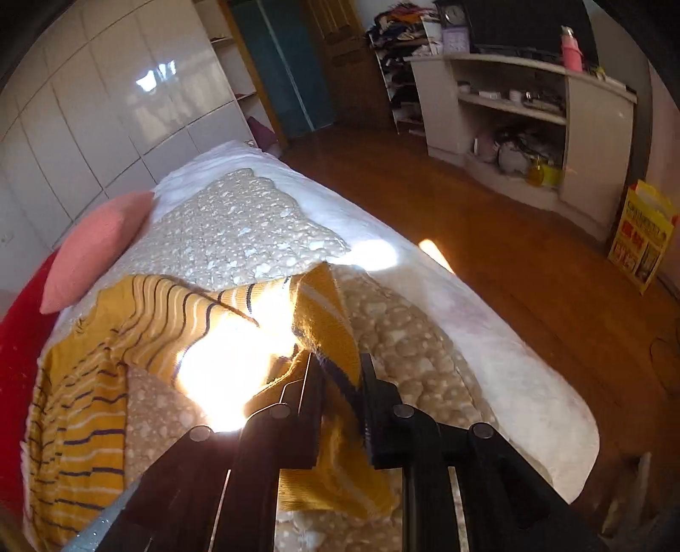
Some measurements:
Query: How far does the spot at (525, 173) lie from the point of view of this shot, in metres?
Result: 0.866
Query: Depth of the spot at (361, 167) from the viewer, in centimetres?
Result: 160.9
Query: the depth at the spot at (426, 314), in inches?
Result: 6.7
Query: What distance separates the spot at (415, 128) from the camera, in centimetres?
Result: 177.0
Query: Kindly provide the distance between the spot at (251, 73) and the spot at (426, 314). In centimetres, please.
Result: 287.8
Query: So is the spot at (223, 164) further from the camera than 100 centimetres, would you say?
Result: no
